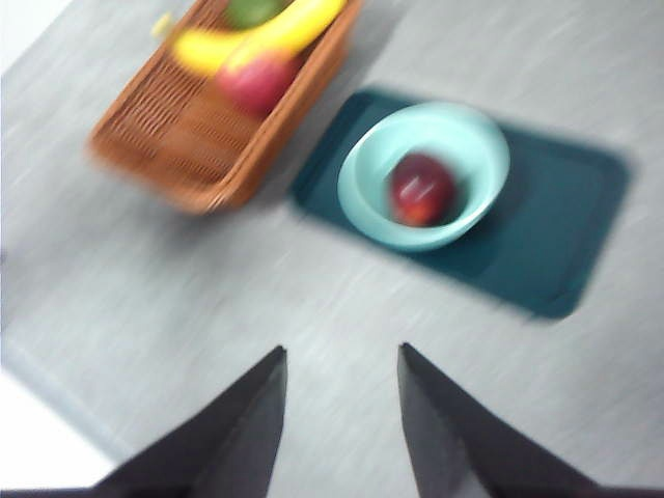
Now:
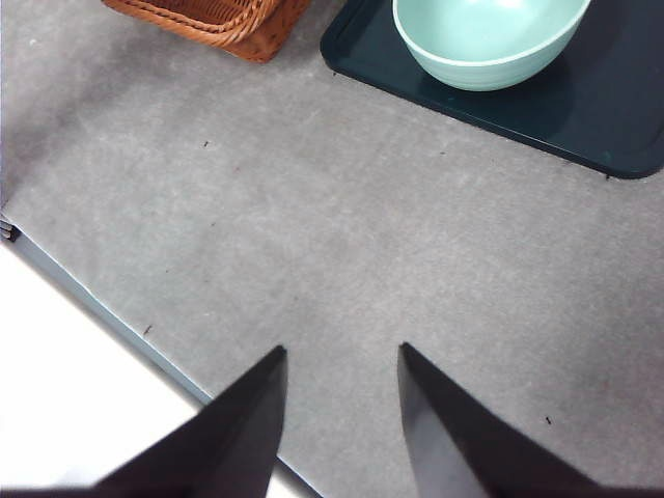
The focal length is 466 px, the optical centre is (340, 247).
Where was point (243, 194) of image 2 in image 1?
[226, 327]
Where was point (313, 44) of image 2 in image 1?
[285, 189]
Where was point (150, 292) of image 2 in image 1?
[143, 422]
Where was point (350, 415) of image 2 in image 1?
out of view
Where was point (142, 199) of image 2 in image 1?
[133, 331]
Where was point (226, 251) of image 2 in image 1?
[212, 382]
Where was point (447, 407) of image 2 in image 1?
on the gripper
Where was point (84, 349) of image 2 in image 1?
[81, 479]
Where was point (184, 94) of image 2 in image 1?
[170, 231]
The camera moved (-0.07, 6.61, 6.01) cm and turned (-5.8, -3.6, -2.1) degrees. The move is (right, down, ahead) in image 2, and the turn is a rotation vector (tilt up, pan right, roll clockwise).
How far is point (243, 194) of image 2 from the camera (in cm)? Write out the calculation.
Same point in image 1: (226, 327)
Lens distortion: small
Corrected for the turn = (226, 327) rotated by (5.8, 3.6, 2.1) degrees = (256, 275)
Parallax in y = 275 − 194 = 81 px
Pixels from centre = 275 − 247 = 28 px
Depth = (focal length × move down − pixels from centre × move ahead) / parallax = (466 × 6.61 − 28 × 6.01) / 81 = (3080.26 − 168.28) / 81 = 2911.98 / 81 = 36.0 cm
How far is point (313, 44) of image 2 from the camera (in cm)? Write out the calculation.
Same point in image 1: (285, 189)
Lens distortion: small
Corrected for the turn = (285, 189) rotated by (5.8, 3.6, 2.1) degrees = (317, 139)
Parallax in y = 139 − 44 = 95 px
Pixels from centre = 139 − 247 = -108 px
Depth = (focal length × move down − pixels from centre × move ahead) / parallax = (466 × 6.61 − (-108) × 6.01) / 95 = (3080.26 − (-649.08)) / 95 = 3729.34 / 95 = 39.3 cm
